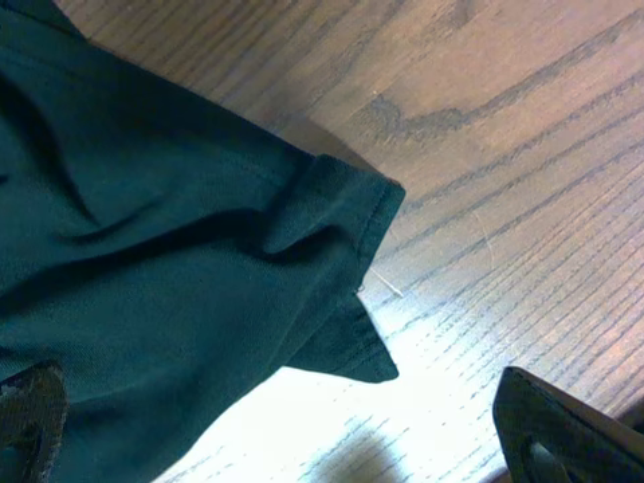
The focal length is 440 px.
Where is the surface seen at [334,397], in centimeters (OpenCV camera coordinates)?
(0.6, 7.6, 21.3)

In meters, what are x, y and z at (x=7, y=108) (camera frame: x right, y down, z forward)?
(-0.134, -0.057, 0.172)

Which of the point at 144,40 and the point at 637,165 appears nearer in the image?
the point at 144,40

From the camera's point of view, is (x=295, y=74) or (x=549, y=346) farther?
(x=549, y=346)

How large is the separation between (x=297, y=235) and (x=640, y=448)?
14.4cm

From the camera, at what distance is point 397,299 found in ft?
0.68

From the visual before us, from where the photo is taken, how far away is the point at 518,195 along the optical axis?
207 mm

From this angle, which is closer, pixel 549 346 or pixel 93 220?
pixel 93 220

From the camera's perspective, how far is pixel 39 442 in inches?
3.17

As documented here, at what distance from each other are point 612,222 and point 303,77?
157 millimetres

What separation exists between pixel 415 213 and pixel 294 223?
0.181 ft

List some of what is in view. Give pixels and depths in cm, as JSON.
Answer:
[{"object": "shirt", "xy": [55, 201], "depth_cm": 18.1}]

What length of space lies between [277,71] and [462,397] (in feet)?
0.58

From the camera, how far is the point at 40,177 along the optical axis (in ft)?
0.59

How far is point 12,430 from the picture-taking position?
7.2 cm

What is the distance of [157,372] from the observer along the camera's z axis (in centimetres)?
19.9

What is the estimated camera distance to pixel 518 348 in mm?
220

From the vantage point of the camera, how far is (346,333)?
0.684 feet
